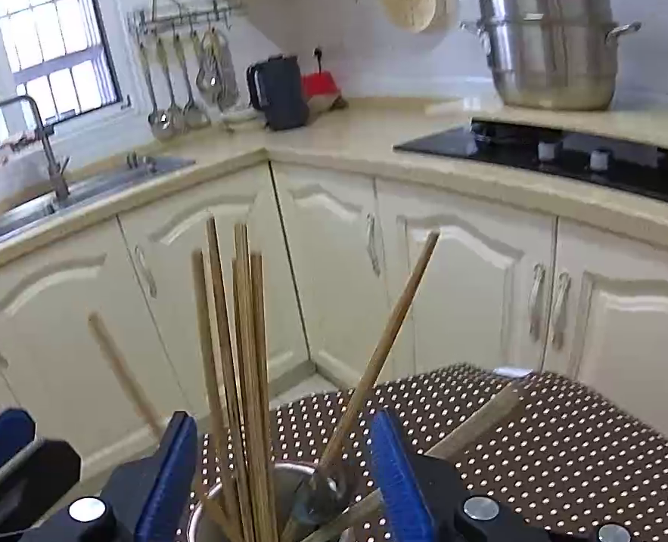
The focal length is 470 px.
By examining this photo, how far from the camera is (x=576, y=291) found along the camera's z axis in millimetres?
657

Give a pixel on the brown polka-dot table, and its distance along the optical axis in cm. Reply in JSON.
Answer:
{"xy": [585, 480], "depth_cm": 29.7}

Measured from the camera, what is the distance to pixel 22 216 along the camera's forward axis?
45.25 inches

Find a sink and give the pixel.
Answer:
(48, 204)

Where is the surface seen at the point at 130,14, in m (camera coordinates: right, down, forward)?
(-0.694, -0.935, 1.375)

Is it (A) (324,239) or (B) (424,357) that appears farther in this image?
(A) (324,239)

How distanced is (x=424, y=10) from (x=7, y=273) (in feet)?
4.415

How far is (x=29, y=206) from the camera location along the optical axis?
4.086 feet

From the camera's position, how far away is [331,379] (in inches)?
58.67

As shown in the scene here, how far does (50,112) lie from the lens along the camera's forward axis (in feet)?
4.647

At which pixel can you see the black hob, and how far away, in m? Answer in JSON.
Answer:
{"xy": [622, 170], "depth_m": 0.658}

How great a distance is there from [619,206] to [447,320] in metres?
0.455

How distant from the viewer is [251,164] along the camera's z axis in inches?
47.72

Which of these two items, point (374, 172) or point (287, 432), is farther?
point (374, 172)

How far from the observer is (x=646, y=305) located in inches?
22.00

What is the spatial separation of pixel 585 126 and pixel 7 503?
0.836m

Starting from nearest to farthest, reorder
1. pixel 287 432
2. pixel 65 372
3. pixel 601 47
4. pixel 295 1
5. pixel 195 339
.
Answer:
pixel 287 432 < pixel 601 47 < pixel 65 372 < pixel 195 339 < pixel 295 1

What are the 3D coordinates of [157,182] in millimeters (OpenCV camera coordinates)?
(-425, -222, 1073)

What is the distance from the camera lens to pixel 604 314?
624 millimetres

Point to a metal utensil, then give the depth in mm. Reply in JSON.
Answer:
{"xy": [320, 495], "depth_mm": 209}

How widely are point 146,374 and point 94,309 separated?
0.809 feet
